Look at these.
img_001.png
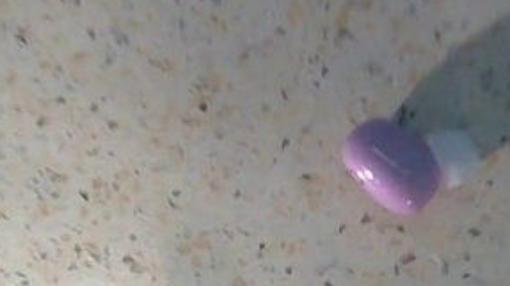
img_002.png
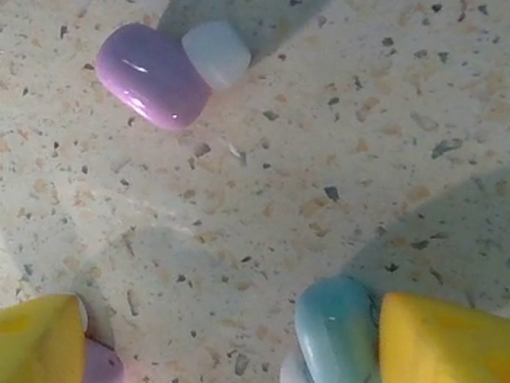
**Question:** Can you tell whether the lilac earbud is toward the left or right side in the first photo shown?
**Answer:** Right

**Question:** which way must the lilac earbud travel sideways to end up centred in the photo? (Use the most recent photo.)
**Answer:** Right

